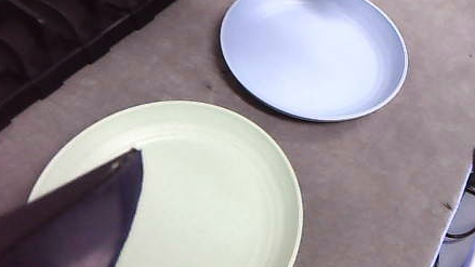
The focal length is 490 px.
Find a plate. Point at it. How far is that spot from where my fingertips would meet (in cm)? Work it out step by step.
Where the fingertips would meet: at (308, 162), depth ≈ 13.3 cm
Plate: at (306, 43), depth ≈ 54.0 cm
Ahead = object depth - fingertip depth = 54.0 - 13.3 = 40.7 cm
Right of the fingertips ≈ -0.3 cm
Down from the fingertips ≈ -4.9 cm
Straight-line distance = √(ahead² + right² + down²) = √(40.7² + (-0.3)² + (-4.9)²) = 41.0 cm
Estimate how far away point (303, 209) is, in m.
0.416
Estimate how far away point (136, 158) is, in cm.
12.4
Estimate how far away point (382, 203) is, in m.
0.432
